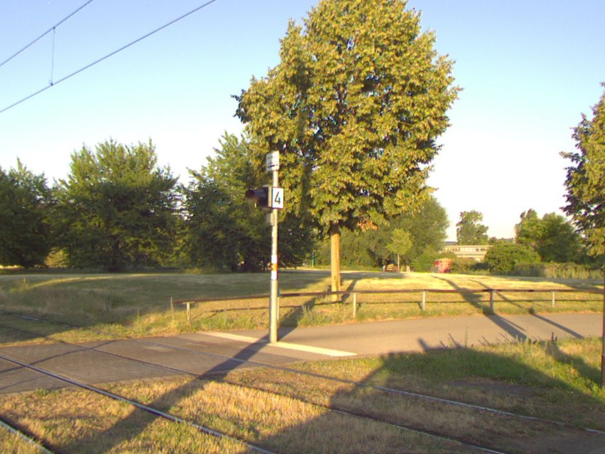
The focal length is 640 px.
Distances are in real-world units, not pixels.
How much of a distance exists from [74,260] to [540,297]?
101 feet

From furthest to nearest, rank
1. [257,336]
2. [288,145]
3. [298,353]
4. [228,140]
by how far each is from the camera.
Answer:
[228,140]
[288,145]
[257,336]
[298,353]

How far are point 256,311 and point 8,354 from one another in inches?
310

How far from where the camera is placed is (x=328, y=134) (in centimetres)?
1915

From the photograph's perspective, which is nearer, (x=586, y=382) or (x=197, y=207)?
(x=586, y=382)

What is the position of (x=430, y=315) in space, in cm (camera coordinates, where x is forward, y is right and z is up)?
(1719, 326, -224)

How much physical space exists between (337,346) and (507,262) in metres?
72.6

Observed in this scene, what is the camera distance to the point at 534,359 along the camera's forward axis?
1000 cm

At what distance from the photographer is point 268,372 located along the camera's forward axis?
921 cm

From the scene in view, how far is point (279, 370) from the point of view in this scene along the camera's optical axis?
9.31 metres

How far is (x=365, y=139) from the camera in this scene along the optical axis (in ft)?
60.2

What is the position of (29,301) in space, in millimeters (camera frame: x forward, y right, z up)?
(20343, -9191, -2384)

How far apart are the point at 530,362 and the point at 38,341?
27.5 ft

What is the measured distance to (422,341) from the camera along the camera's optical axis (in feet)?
41.4

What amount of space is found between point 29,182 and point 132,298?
89.1 feet

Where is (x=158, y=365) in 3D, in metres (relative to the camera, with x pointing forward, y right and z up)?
(9.21, -2.14, -1.99)

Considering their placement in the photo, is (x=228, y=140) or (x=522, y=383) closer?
(x=522, y=383)

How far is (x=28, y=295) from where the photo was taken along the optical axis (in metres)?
21.7

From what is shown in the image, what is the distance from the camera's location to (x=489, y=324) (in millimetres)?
15467

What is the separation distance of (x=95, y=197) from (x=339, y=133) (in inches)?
1211

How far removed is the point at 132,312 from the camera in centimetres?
1690

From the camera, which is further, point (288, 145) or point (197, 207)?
point (197, 207)

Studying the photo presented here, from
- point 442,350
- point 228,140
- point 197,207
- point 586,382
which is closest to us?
point 586,382
